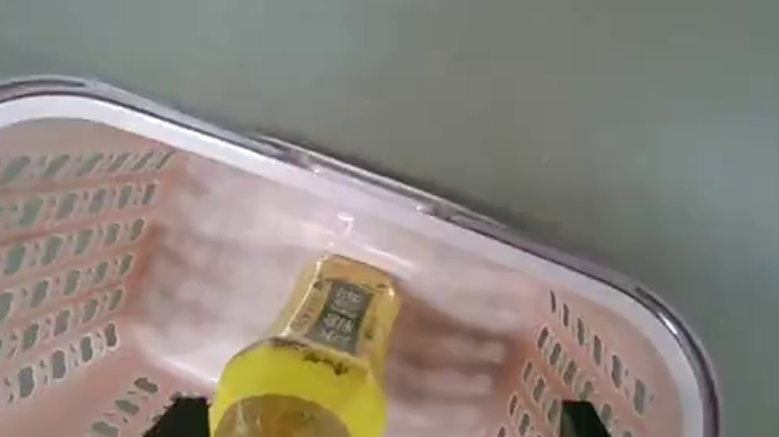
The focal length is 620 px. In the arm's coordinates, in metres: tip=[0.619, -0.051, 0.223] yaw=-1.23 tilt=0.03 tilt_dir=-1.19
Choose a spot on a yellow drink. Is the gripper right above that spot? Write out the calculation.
Yellow drink: at (301, 417)
Where the gripper would land: (401, 249)
Offset right in the image ≈ -0.030 m
Offset up in the image ≈ -0.022 m
Image right, in the arm's axes = (cos(yaw), sin(yaw)) = (cos(-1.23), sin(-1.23)) = (0.334, -0.942)
Image up, in the arm's axes = (-sin(yaw), cos(yaw)) = (0.942, 0.334)
Move = offset right × image right + offset up × image up = -0.030 × (0.334, -0.942) + (-0.022) × (0.942, 0.334) = (-0.031, 0.021) m
New position = tip + move = (0.619, -0.051) + (-0.031, 0.021) = (0.588, -0.030) m
Length of the move = √((-0.031)² + 0.021²) = 0.037 m
Lined up (within 0.02 m)? 0.037 ≥ 0.02, so no
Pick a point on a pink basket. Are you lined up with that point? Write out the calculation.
Pink basket: at (633, 297)
Where the gripper would land: (401, 249)
Offset right in the image ≈ 0.081 m
Offset up in the image ≈ 0.014 m (measured parallel to the ground, though from here the point appears below the landing spot)
Image right, in the arm's axes = (cos(yaw), sin(yaw)) = (cos(-1.23), sin(-1.23)) = (0.334, -0.942)
Image up, in the arm's axes = (-sin(yaw), cos(yaw)) = (0.942, 0.334)
Move = offset right × image right + offset up × image up = 0.081 × (0.334, -0.942) + 0.014 × (0.942, 0.334) = (0.040, -0.072) m
New position = tip + move = (0.619, -0.051) + (0.040, -0.072) = (0.659, -0.123) m
Length of the move = √(0.040² + (-0.072)²) = 0.082 m
Lined up (within 0.02 m)? 0.082 ≥ 0.02, so no
